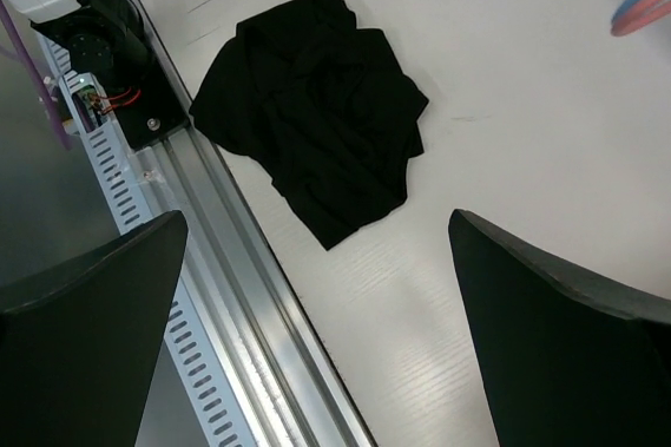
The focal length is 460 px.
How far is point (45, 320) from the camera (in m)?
0.076
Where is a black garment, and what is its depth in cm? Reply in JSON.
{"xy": [307, 93], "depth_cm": 42.1}
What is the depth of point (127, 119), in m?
0.502
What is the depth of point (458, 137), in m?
0.462
